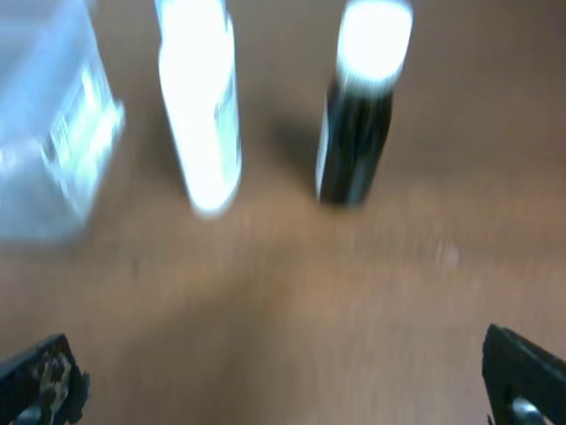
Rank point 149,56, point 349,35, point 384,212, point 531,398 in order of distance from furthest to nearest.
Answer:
point 149,56 → point 384,212 → point 349,35 → point 531,398

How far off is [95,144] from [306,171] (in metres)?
0.137

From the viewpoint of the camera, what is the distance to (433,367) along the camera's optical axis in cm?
20.1

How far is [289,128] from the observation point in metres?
0.295

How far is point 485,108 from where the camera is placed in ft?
1.029

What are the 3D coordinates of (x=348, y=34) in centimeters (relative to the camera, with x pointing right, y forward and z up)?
(2.9, 17.5, 7.8)

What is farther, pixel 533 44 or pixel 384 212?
pixel 533 44

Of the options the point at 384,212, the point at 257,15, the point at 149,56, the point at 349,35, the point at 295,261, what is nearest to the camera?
the point at 349,35

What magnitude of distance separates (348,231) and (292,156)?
0.230ft

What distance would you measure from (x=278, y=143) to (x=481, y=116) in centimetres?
15.8

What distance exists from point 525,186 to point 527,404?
0.234m

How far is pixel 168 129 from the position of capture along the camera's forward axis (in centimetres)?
29.1

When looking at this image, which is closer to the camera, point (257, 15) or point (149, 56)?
point (149, 56)

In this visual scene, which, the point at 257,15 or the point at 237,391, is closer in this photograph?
the point at 237,391

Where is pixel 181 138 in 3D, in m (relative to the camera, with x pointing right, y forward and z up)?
(-0.053, 0.203, 0.039)

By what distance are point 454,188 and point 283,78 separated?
161 millimetres

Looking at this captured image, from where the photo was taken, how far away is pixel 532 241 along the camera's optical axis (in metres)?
0.245

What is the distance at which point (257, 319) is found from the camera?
0.211 meters

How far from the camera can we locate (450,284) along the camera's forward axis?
0.227 m

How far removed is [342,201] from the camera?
24.7 cm

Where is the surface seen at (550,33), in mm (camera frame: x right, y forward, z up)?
(248, 376, 166)

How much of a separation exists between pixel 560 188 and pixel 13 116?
31.8cm

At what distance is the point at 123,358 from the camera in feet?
0.647
